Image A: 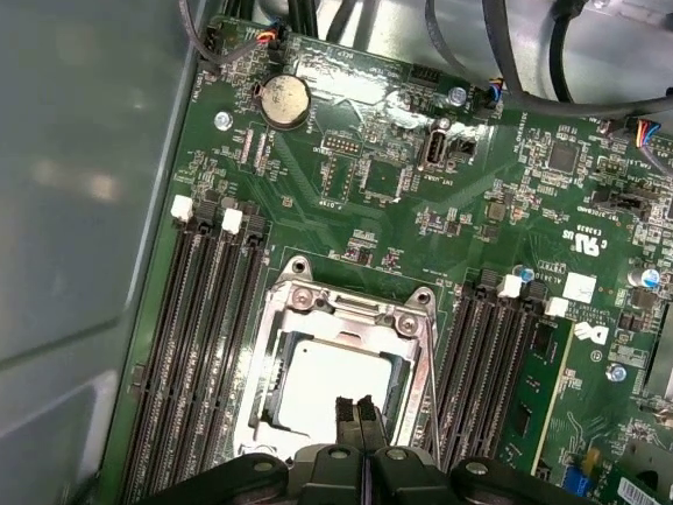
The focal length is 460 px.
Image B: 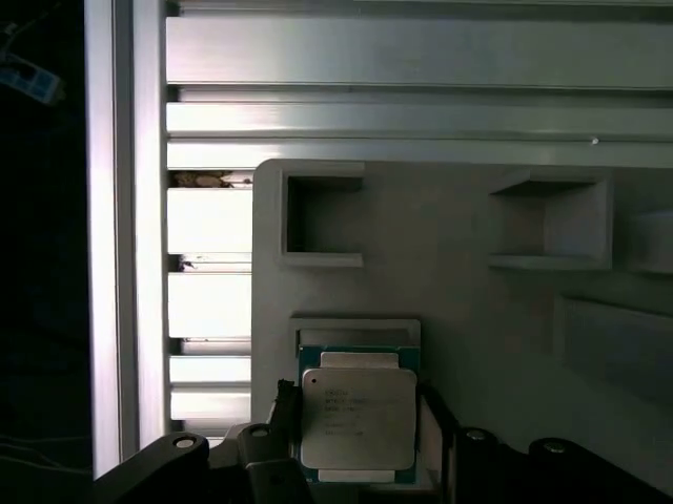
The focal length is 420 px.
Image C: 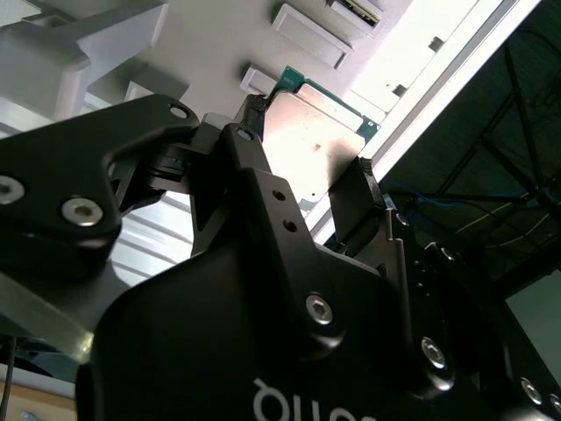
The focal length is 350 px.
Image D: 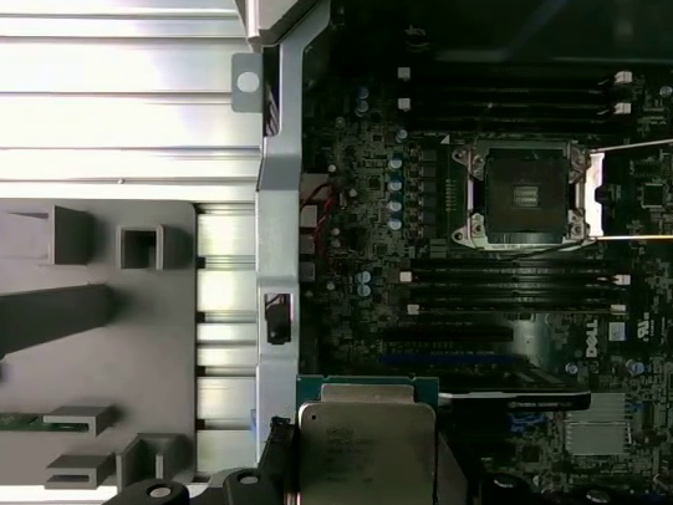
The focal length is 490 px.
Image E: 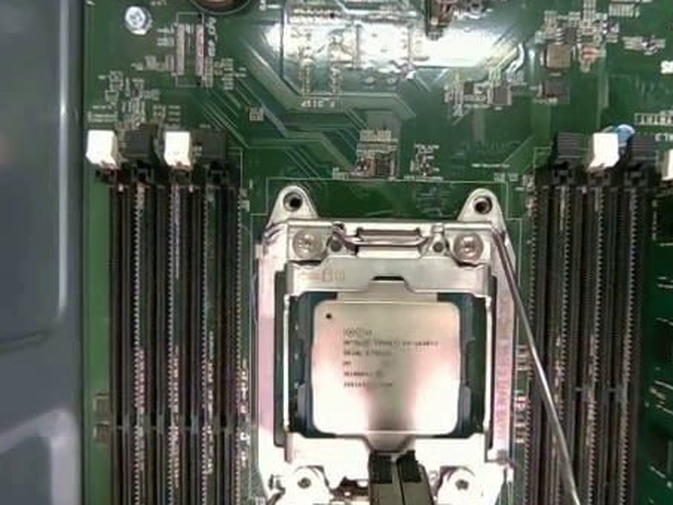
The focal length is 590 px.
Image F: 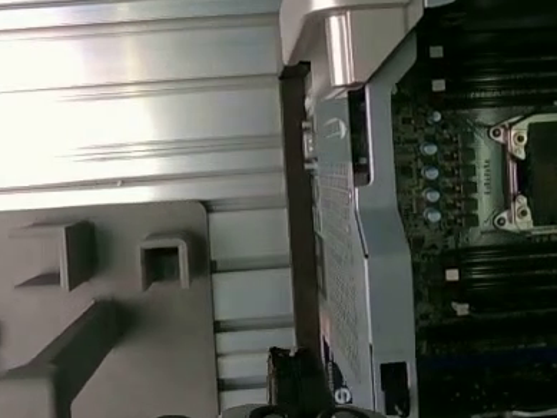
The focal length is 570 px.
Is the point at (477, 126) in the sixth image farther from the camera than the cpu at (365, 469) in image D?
yes
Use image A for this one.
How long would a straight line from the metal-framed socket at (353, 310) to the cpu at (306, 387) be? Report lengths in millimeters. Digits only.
38
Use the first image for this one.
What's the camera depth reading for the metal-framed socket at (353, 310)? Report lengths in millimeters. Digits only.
197
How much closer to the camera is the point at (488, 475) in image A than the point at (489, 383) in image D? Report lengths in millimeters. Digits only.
176
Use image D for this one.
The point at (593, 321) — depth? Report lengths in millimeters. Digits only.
344
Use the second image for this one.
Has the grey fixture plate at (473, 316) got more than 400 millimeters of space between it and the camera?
no
